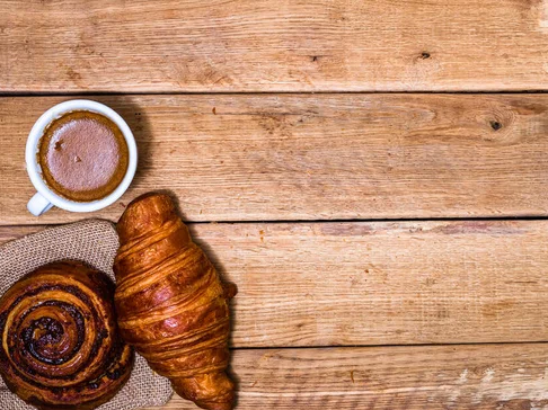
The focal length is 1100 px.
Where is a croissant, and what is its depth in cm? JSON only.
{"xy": [173, 303], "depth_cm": 71.4}
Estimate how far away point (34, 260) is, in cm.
76.2
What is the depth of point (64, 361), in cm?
72.2
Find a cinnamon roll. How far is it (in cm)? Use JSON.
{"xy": [60, 339], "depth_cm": 72.1}
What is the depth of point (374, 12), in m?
0.777
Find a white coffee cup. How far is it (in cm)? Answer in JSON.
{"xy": [36, 169], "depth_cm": 71.8}
